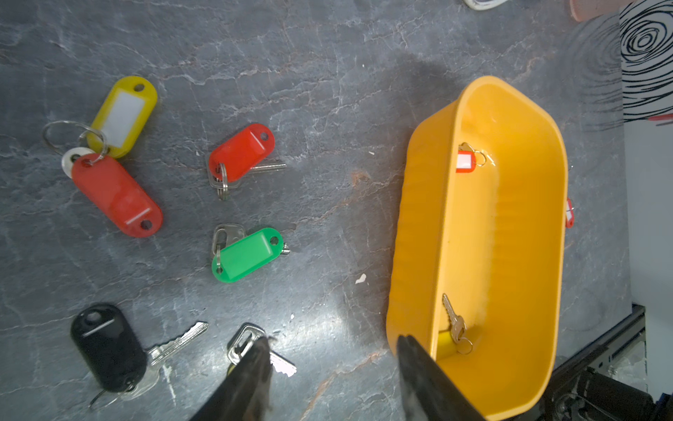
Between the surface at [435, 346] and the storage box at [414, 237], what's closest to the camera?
surface at [435, 346]
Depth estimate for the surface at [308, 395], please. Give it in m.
0.184
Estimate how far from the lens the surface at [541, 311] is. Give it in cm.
22.8
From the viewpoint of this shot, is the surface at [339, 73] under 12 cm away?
no
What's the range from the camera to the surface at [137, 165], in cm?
14.0
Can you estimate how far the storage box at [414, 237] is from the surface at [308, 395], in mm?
142
